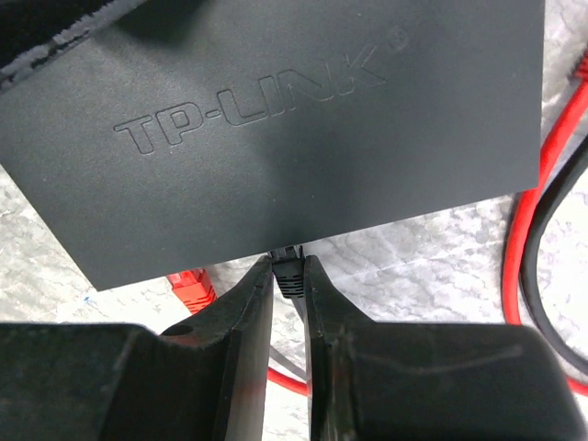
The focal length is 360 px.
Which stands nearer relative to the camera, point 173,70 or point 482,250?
point 173,70

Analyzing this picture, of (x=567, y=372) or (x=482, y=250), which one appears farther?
(x=567, y=372)

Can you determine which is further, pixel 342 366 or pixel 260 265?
pixel 260 265

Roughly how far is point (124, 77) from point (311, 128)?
53 mm

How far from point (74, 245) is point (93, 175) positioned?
30mm

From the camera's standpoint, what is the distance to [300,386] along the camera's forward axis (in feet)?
0.650

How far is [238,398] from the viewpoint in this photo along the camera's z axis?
68 millimetres

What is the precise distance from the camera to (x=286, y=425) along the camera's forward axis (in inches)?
8.78

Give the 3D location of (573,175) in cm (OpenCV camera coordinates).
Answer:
(9.6, -1.5, 12.6)

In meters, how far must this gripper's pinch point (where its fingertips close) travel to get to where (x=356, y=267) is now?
0.032

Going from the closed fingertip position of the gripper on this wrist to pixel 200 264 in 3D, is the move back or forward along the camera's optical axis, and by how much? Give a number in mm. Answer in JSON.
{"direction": "back", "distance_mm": 18}

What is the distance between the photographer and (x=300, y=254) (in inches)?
5.69

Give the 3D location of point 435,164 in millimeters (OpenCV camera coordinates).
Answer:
(41, -16, 110)

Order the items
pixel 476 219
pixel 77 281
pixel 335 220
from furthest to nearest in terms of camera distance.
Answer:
pixel 77 281 → pixel 476 219 → pixel 335 220

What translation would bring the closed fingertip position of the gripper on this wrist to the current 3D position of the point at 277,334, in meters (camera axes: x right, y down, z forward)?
(-0.006, 0.040, 0.033)

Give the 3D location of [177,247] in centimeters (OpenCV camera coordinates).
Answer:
(-4.3, 1.0, 12.7)

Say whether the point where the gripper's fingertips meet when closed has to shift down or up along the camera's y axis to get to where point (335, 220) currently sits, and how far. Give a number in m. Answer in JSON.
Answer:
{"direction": "up", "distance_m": 0.018}

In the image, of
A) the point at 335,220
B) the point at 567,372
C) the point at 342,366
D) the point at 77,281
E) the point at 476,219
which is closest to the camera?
the point at 342,366

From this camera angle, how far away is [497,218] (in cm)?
14.6

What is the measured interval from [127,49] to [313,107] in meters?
0.052

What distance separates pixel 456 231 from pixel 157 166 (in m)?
0.117

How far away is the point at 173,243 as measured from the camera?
0.126 meters

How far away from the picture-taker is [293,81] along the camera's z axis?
99mm

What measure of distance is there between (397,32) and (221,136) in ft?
0.181

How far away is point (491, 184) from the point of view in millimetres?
114

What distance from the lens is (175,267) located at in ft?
0.434

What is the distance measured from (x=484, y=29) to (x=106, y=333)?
10.6 cm
